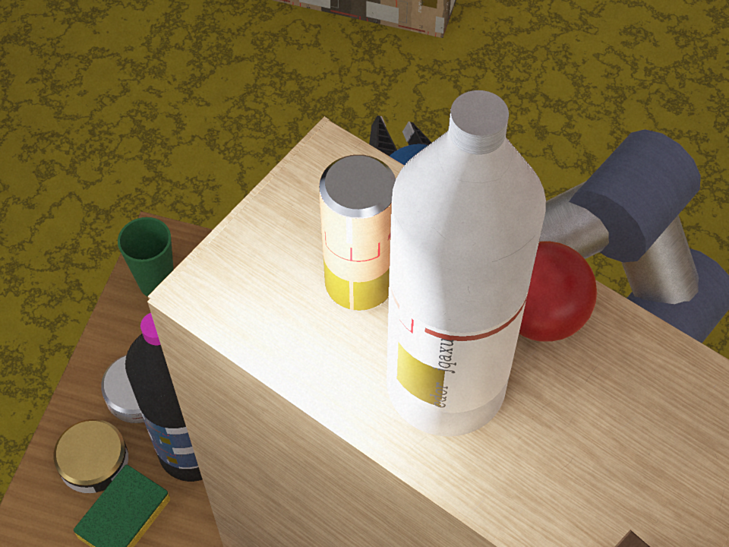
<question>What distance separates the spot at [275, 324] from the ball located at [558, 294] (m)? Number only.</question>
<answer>0.22</answer>
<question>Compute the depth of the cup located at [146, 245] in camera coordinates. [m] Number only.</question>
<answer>1.57</answer>
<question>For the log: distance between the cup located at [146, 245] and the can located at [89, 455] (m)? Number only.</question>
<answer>0.29</answer>
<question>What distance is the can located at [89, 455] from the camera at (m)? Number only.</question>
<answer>1.44</answer>
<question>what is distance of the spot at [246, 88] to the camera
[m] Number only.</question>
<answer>2.97</answer>
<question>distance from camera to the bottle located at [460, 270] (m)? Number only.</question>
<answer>0.67</answer>
